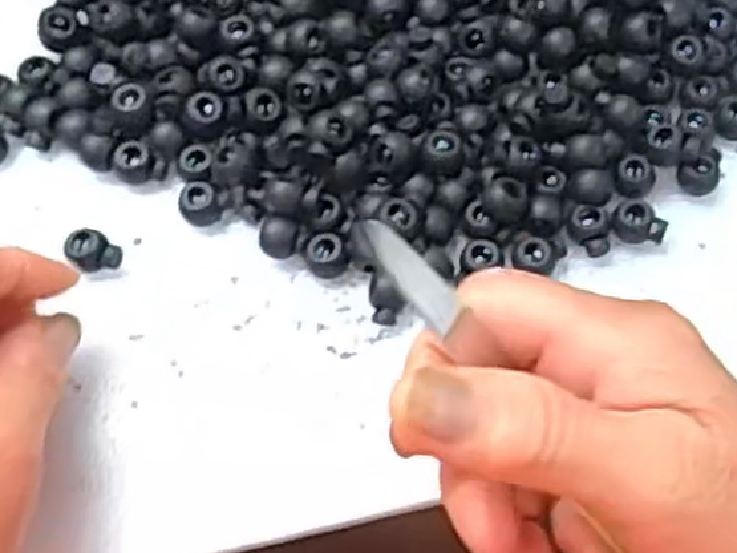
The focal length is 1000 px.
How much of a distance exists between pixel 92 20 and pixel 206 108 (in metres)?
0.067

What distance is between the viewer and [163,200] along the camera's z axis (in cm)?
37.9

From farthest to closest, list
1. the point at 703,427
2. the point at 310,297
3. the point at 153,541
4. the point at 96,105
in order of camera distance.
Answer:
the point at 96,105 → the point at 310,297 → the point at 153,541 → the point at 703,427

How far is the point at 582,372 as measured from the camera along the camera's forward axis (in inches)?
9.22

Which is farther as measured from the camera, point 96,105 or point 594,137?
point 96,105

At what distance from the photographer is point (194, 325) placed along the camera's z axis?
352 millimetres

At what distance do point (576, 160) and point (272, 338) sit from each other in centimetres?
12.3

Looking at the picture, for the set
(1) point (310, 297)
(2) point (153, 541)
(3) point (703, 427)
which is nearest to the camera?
(3) point (703, 427)

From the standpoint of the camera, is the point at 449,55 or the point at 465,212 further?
the point at 449,55

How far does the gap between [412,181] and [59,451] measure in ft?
0.482

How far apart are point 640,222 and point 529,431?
0.509ft

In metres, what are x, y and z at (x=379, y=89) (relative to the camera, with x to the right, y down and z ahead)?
(0.004, -0.068, 0.364)

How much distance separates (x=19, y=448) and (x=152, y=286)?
0.096 m

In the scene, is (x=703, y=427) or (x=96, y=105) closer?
(x=703, y=427)

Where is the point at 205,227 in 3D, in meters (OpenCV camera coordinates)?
(-0.058, -0.017, 0.369)

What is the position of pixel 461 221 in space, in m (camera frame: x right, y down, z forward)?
(0.033, -0.019, 0.351)

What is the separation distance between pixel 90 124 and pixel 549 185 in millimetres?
168

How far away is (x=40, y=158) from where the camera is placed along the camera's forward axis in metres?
0.393

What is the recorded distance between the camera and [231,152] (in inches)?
14.25

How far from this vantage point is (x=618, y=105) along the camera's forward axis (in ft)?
1.167

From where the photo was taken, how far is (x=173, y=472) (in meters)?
0.329

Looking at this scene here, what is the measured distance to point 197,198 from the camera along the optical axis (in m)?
0.364

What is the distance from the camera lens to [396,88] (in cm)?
36.4
